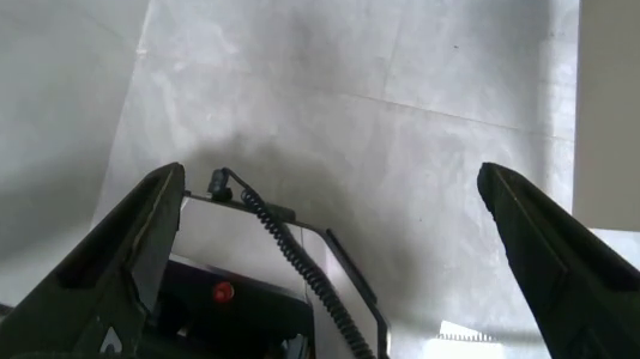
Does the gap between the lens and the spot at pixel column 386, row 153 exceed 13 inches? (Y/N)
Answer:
Y
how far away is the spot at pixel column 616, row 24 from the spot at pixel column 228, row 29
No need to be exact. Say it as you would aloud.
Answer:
twenty-eight inches
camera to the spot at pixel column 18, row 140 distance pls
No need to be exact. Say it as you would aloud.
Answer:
twenty-seven inches
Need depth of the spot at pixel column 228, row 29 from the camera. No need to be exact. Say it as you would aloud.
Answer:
thirty-four inches
